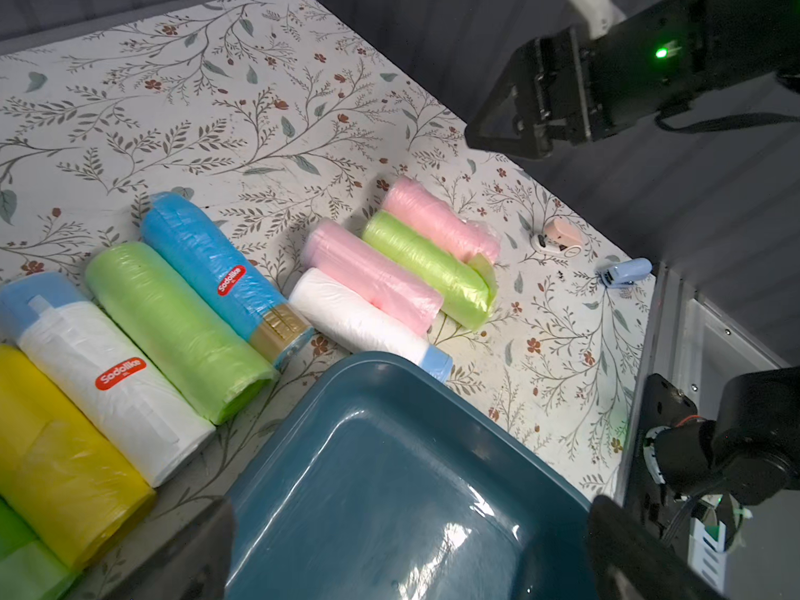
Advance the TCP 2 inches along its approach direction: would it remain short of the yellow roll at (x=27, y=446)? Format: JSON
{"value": true}

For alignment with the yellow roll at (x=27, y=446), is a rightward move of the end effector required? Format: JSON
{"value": false}

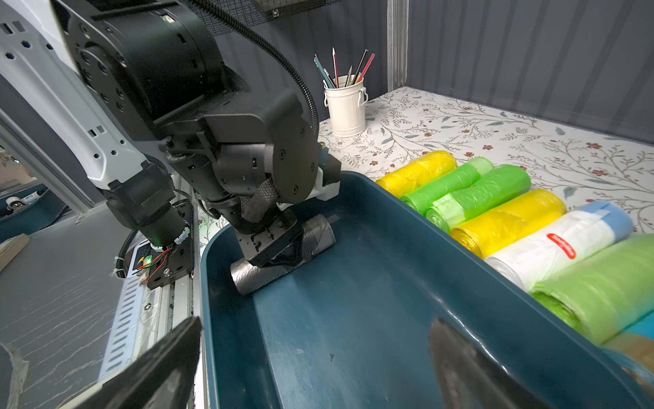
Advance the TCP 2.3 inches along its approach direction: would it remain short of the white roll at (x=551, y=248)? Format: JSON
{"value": true}

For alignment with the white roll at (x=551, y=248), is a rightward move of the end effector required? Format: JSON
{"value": true}

